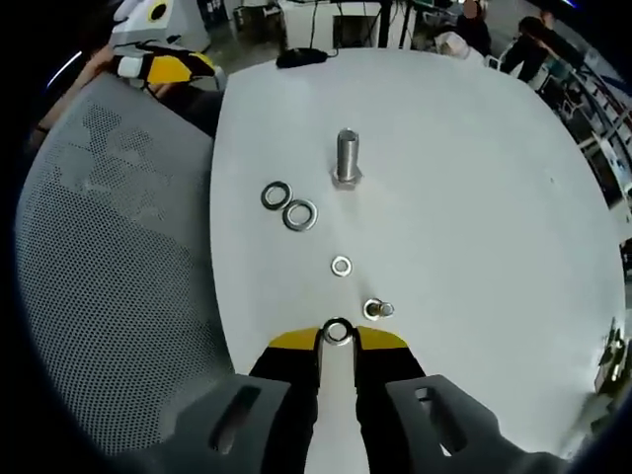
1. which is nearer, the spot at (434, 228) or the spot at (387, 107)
spot at (434, 228)
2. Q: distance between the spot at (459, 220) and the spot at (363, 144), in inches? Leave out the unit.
5.9
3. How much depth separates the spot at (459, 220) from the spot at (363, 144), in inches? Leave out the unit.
1.6
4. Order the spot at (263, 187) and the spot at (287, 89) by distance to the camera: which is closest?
spot at (263, 187)
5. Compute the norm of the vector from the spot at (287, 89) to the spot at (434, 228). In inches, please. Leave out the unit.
13.1
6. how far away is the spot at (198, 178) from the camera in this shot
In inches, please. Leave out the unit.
9.6
